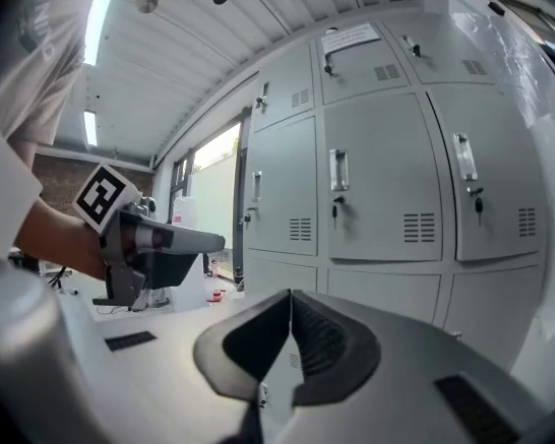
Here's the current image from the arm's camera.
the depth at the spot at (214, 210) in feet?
6.9

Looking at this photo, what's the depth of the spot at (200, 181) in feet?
8.1

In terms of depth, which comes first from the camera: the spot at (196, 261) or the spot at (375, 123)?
spot at (375, 123)

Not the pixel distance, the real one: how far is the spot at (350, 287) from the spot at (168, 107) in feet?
10.4

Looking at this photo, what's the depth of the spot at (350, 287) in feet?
1.1

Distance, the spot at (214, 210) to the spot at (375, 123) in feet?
7.0

